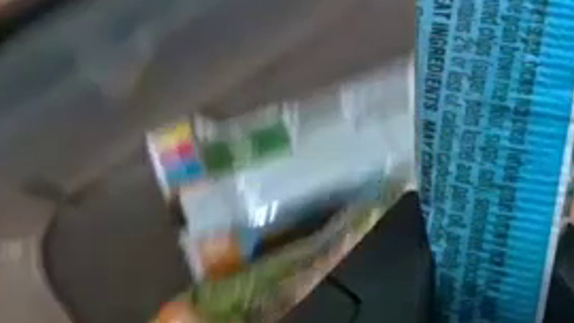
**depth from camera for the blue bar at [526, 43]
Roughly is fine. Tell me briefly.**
Around 7 cm.

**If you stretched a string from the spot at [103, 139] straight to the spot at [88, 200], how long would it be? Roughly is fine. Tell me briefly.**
Somewhere around 2 cm.

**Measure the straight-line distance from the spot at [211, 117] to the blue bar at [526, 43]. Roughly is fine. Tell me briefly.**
Roughly 16 cm in a straight line.

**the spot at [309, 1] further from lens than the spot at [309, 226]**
Yes

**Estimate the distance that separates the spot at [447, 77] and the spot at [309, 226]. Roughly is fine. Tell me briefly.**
Somewhere around 13 cm.

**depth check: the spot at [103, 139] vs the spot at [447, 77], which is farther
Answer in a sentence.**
My answer is the spot at [103, 139].

